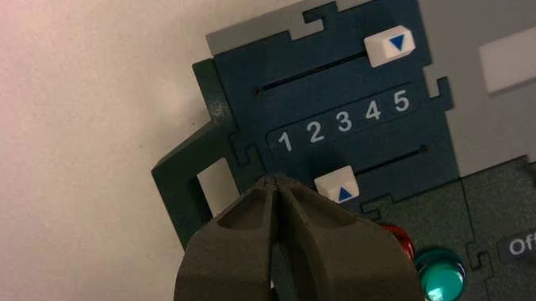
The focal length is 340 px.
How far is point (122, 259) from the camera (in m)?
0.265
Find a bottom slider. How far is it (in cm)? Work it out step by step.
Pixel: (337, 186)
Endpoints: (331, 172), (343, 201)
Apparent span = √((343 − 331)² + (201 − 172)²) = 31 px
Actual span ≈ 1.4 cm
Distance = focal length × actual span / apparent span = 340 × 1.4 / 31 = 15.4 cm
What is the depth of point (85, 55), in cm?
23.7
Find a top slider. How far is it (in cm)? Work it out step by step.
Pixel: (388, 44)
Endpoints: (384, 30), (395, 59)
Apparent span = √((395 − 384)² + (59 − 30)²) = 31 px
Actual span ≈ 1.4 cm
Distance = focal length × actual span / apparent span = 340 × 1.4 / 31 = 15.4 cm
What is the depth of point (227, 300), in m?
0.066
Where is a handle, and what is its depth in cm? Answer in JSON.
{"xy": [190, 175], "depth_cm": 16.6}
